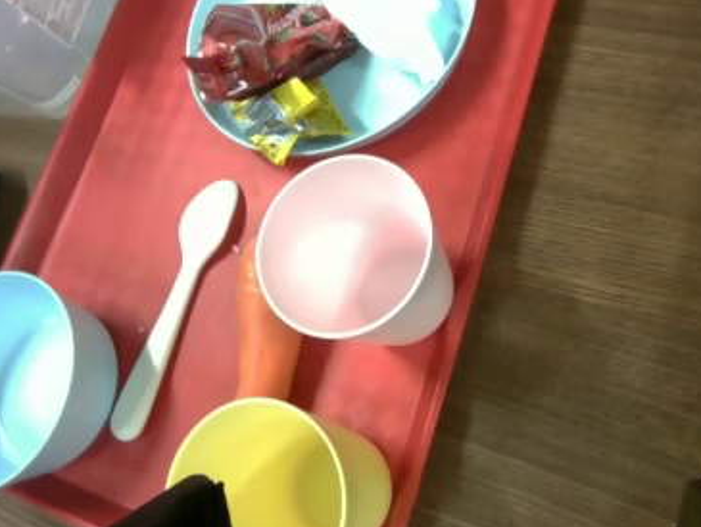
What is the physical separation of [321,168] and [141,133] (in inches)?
8.44

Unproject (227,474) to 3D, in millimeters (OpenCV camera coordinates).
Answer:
(-50, 88, 267)

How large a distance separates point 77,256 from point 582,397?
32.1 cm

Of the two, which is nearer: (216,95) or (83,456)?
(216,95)

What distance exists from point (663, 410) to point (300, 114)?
0.232m

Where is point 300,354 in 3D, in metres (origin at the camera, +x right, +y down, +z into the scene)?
(-0.025, 0.049, 0.340)

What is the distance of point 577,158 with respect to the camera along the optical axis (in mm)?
312

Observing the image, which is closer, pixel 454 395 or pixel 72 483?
pixel 454 395

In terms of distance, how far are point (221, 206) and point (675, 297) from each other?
25.4 cm

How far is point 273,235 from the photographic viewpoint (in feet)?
0.888

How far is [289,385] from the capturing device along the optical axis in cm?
32.2

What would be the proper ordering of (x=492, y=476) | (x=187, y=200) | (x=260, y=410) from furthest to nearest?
(x=187, y=200), (x=492, y=476), (x=260, y=410)

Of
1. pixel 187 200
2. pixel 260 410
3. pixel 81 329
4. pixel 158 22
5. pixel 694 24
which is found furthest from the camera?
pixel 158 22

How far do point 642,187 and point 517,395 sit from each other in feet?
0.396

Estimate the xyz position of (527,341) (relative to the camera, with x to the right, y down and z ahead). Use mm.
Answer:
(87, 38, 296)

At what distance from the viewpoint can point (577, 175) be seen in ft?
1.015

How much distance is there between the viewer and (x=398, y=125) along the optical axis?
0.348 m

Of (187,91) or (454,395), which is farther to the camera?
(187,91)

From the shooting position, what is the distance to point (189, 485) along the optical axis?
0.090 meters

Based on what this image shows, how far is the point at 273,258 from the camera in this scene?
27.1 cm

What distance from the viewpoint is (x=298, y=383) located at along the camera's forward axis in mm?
335

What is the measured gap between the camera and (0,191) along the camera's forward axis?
47.2 cm

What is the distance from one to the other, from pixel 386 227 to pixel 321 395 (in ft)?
0.308
